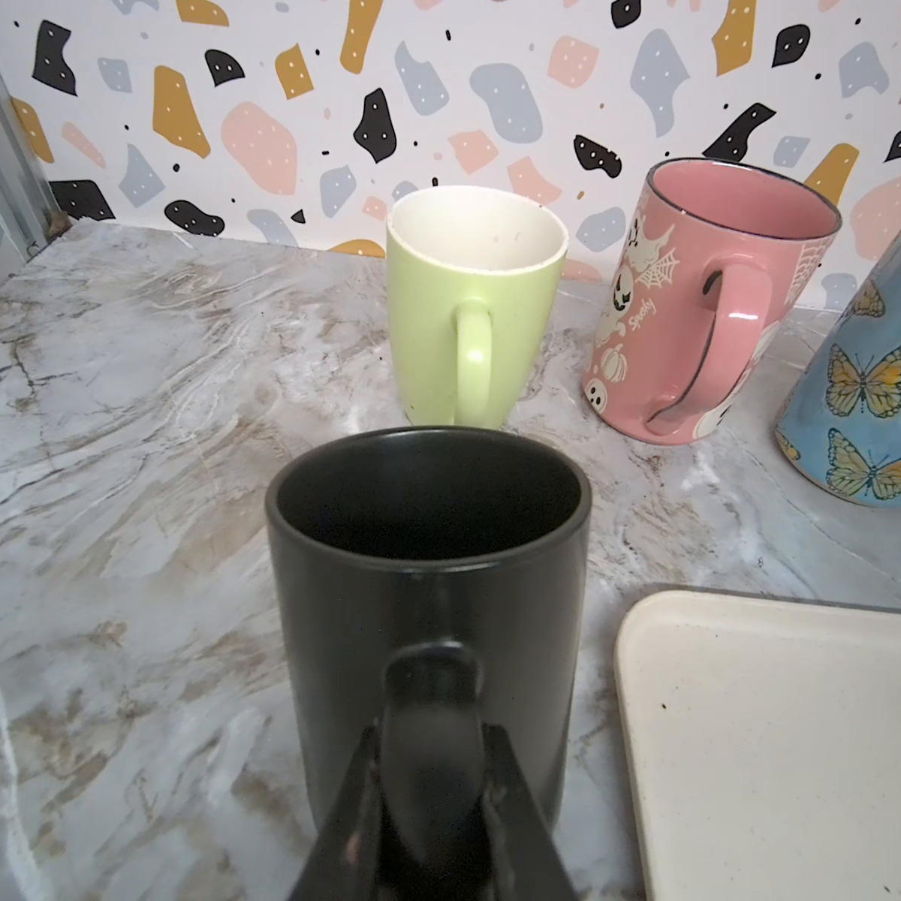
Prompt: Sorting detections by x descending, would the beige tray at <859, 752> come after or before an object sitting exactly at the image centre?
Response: Before.

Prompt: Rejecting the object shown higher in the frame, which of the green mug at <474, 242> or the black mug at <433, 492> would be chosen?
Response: The black mug.

